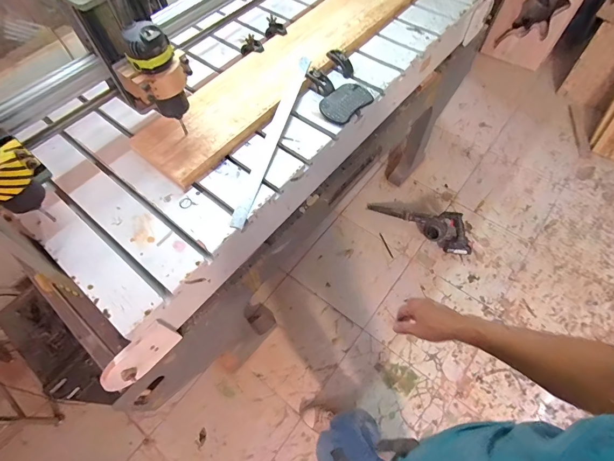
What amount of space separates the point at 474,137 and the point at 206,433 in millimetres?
1882

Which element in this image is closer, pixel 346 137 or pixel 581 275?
pixel 346 137

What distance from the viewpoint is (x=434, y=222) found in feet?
4.790

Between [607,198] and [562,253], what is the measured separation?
1.296 feet

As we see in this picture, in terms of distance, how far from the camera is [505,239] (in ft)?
5.037

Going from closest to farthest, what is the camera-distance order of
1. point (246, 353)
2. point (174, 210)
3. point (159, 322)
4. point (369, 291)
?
point (159, 322), point (174, 210), point (246, 353), point (369, 291)

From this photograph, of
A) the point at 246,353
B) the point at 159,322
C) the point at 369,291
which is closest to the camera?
the point at 159,322

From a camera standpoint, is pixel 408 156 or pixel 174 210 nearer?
pixel 174 210

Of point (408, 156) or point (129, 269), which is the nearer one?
point (129, 269)

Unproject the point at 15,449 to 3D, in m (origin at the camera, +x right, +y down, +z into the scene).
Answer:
(-1.011, 0.761, 1.163)

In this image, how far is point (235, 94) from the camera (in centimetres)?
84.1

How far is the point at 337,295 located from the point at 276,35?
983 mm

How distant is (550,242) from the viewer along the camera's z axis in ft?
4.964

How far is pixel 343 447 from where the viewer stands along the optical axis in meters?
0.742

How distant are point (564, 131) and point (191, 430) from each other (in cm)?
222.2

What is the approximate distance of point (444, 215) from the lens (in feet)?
4.738

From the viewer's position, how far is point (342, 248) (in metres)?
1.554

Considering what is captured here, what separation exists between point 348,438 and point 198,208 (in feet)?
2.085

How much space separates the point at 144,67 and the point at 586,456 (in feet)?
2.453

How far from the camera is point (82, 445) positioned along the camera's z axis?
118.0 centimetres

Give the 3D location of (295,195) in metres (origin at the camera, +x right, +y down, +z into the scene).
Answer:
(-0.028, -0.086, 0.817)

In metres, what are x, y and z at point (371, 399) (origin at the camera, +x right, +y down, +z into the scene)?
(0.238, 0.621, 1.230)

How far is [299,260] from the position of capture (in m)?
1.503
